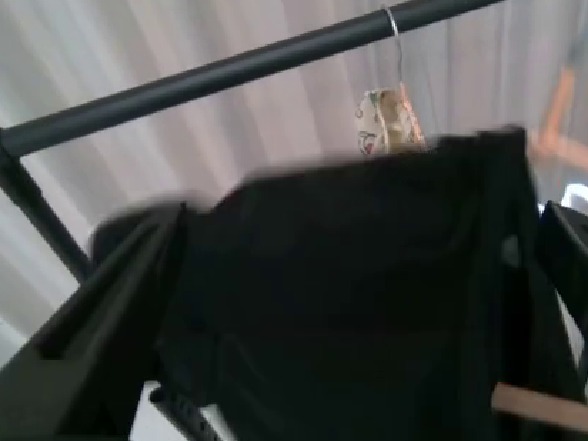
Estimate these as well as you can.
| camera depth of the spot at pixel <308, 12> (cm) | 109.0 |
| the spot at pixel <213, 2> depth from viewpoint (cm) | 101.1 |
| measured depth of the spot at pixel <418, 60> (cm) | 122.0 |
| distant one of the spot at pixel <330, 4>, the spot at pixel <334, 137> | spot at pixel <334, 137> |
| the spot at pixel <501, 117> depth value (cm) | 141.4 |
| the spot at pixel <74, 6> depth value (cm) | 94.6 |
